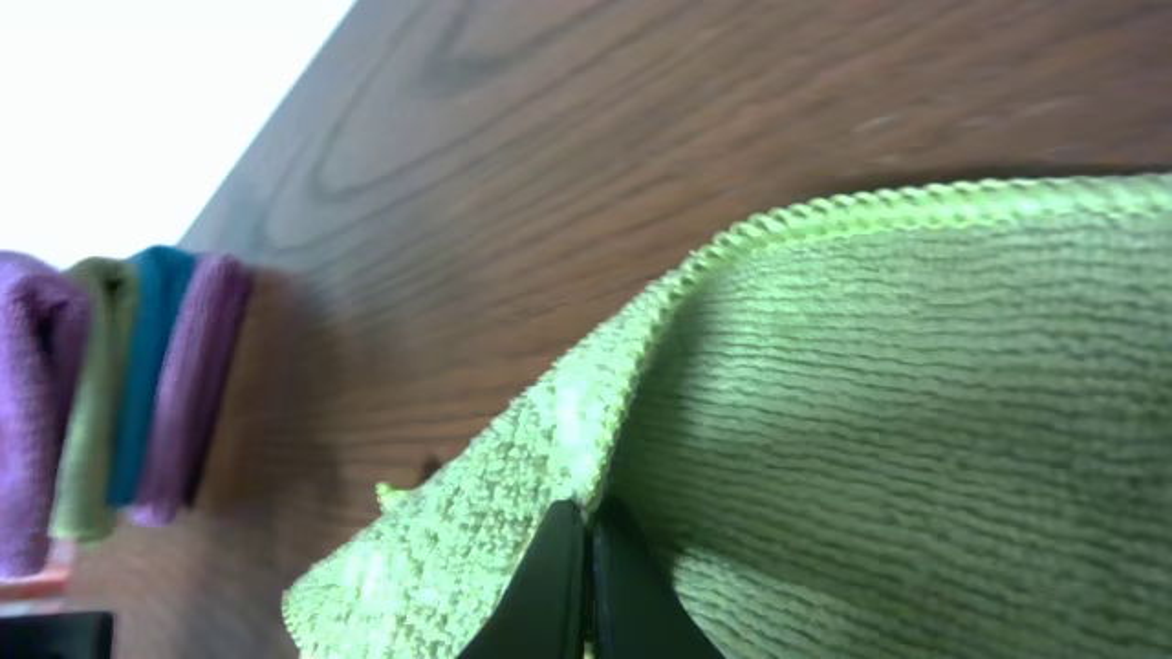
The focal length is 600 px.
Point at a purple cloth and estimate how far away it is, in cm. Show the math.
Pixel: (196, 363)
Endpoints: (154, 524), (225, 257)
Size in pixels = √((225 − 154)² + (524 − 257)²) = 276 px
True size ≈ 14.3 cm
Depth = focal length × true size / size in pixels = 600 × 14.3 / 276 = 31.1 cm
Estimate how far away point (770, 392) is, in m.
0.081
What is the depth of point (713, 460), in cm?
8.5
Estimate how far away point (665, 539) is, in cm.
8.8
